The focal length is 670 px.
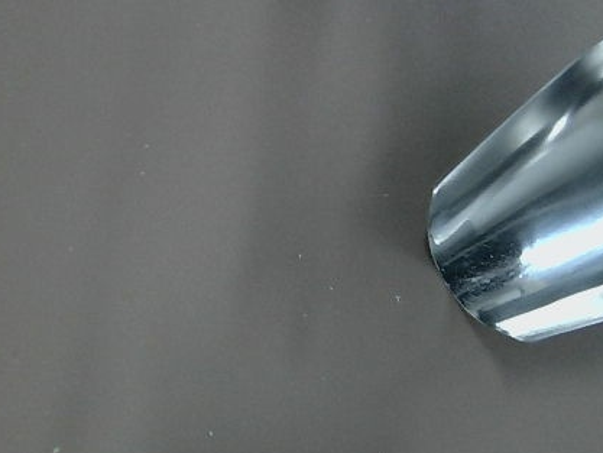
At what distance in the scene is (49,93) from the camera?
0.304 m

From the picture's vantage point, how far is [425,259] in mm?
273

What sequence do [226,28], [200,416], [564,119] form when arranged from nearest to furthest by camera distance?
[564,119], [200,416], [226,28]

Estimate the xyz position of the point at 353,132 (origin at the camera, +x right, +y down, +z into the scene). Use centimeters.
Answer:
(2.2, -4.0, 28.4)

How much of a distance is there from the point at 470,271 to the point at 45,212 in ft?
0.602

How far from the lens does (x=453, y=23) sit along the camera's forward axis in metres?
0.285

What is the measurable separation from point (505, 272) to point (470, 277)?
0.014 m

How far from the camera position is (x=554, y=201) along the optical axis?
0.255 m

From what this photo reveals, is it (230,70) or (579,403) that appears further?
(230,70)

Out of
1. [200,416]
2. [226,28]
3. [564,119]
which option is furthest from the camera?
[226,28]

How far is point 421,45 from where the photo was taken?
0.285 meters

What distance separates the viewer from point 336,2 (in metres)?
0.293

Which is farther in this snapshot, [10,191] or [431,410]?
[10,191]

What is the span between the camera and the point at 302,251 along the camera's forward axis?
0.918 feet

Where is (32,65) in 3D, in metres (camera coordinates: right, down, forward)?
(-0.121, -0.073, 0.307)

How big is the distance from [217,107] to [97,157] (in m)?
0.057

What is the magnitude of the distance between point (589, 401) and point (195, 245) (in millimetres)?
171

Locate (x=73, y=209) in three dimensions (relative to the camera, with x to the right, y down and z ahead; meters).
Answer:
(-0.099, -0.008, 0.295)

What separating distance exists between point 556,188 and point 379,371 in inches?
3.95

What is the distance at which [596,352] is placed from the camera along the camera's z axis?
260 mm

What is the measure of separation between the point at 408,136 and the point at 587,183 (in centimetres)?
7.4

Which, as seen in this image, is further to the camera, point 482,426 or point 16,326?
point 16,326

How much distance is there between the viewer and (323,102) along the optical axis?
0.287 metres
